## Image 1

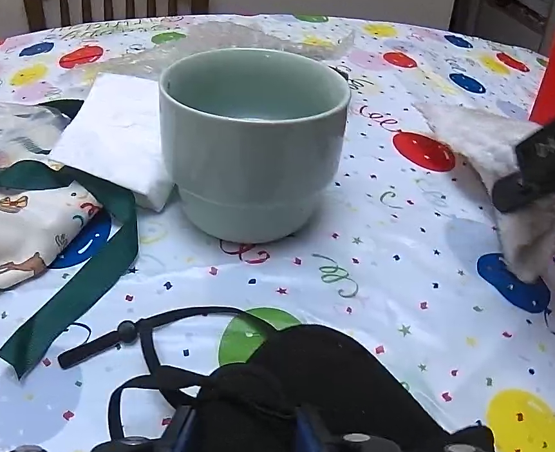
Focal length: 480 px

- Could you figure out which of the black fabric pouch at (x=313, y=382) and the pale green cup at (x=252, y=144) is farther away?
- The pale green cup.
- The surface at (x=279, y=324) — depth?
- Around 0.207 m.
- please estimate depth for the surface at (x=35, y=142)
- Around 0.278 m.
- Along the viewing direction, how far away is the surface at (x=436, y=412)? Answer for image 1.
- Around 0.178 m.
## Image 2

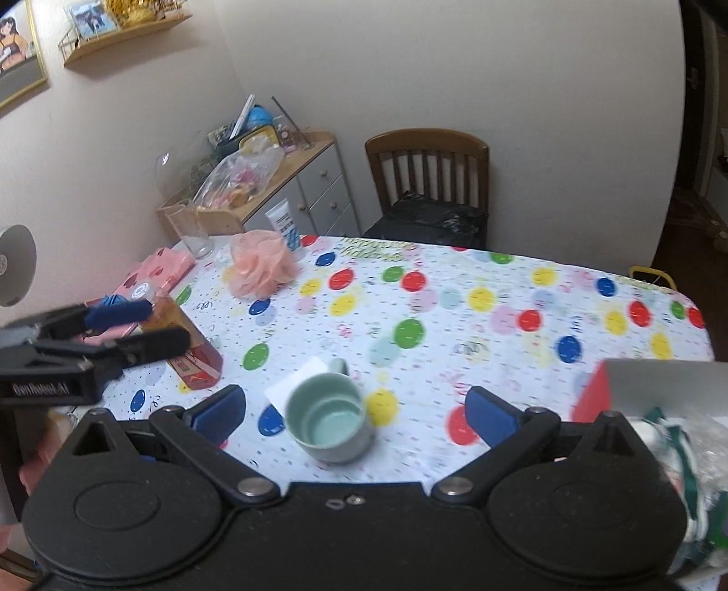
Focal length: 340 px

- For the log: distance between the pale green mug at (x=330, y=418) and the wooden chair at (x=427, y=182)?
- Around 1.031 m.
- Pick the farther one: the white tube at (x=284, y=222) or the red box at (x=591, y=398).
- The white tube.
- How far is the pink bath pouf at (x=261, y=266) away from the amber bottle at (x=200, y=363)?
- Around 0.199 m.
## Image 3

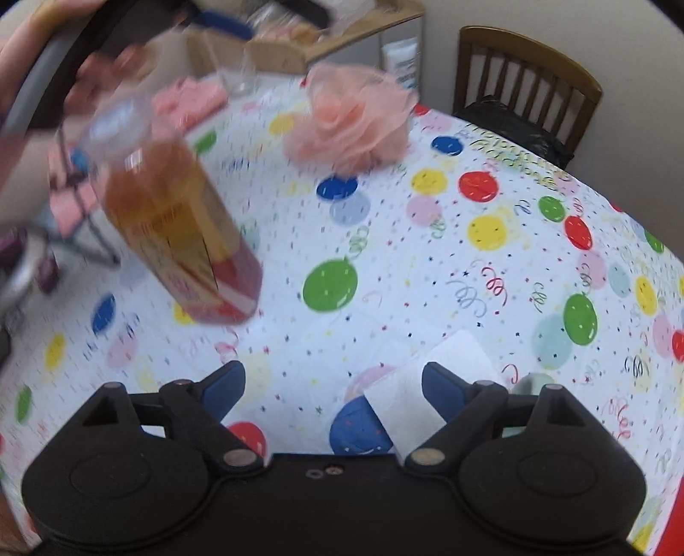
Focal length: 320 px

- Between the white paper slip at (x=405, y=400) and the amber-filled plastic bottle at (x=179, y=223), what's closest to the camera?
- The amber-filled plastic bottle.
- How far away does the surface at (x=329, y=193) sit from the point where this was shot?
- Around 0.322 m.
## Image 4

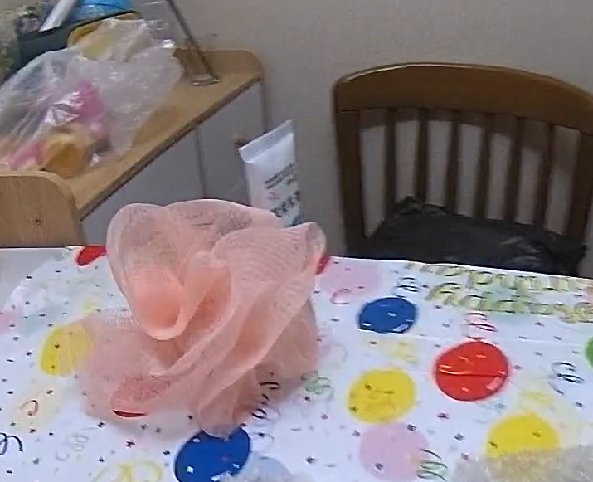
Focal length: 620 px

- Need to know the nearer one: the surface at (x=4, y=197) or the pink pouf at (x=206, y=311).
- The pink pouf at (x=206, y=311).
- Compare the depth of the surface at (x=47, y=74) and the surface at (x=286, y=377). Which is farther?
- The surface at (x=47, y=74).
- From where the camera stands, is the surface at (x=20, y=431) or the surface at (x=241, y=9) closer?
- The surface at (x=20, y=431).
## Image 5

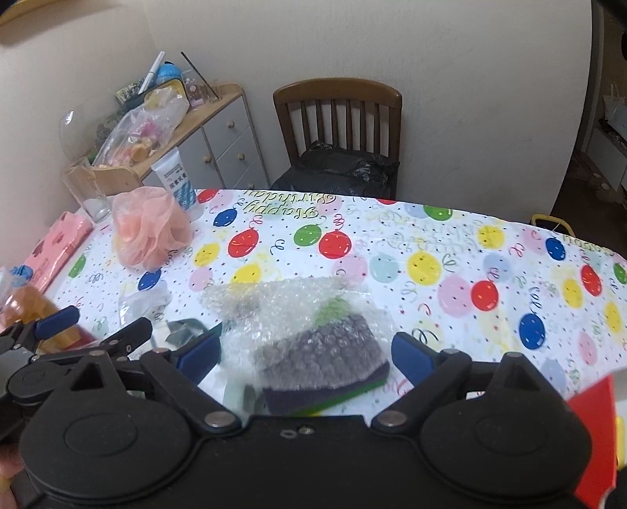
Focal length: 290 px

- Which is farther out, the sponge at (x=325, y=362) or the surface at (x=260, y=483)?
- The sponge at (x=325, y=362).
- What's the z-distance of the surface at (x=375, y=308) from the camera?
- Around 0.306 m.
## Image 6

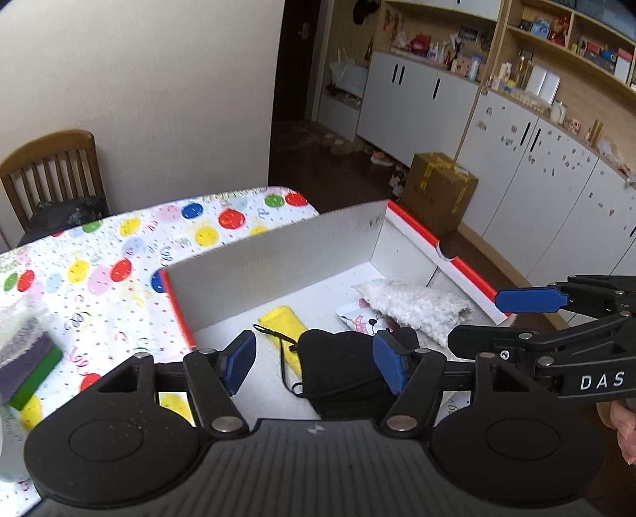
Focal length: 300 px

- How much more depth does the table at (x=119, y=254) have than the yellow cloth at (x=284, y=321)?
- Around 0.053 m.
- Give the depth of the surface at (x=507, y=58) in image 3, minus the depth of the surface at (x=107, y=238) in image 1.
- 0.418 m.
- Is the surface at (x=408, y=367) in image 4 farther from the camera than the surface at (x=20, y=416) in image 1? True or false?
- True.
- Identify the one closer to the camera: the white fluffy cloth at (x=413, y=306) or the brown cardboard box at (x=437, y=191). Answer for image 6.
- The white fluffy cloth.
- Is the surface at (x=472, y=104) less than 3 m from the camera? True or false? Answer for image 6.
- True.
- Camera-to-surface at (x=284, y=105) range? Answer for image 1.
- Around 0.262 m.
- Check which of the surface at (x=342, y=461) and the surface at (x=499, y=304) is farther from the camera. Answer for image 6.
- The surface at (x=499, y=304).
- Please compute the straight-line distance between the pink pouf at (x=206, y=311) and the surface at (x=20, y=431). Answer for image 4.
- Around 0.148 m.
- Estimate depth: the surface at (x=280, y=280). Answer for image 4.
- Around 0.311 m.
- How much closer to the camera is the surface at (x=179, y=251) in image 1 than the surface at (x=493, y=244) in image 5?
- 0.095 m.
